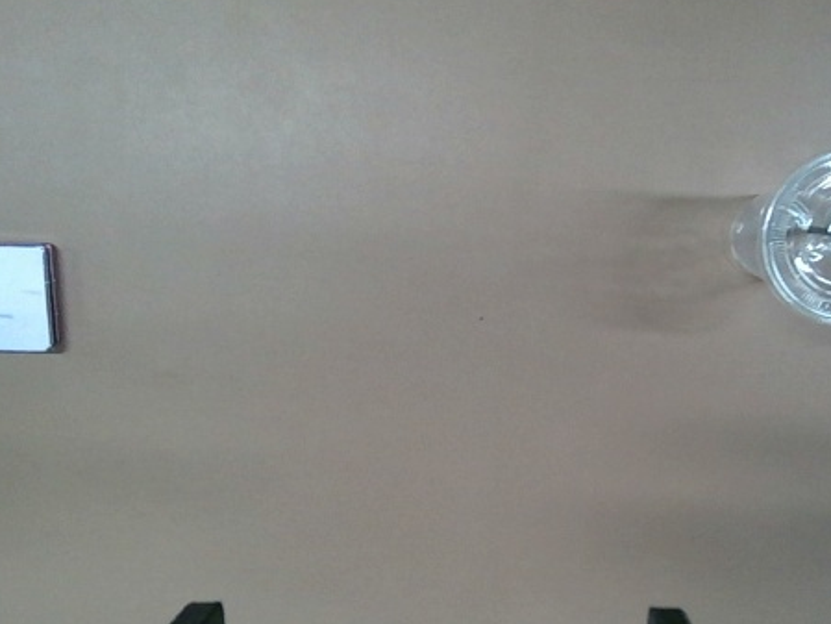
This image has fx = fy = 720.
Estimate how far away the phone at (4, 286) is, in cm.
57.5
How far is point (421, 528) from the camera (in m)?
0.598
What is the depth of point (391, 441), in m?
0.586
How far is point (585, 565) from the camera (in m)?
0.596
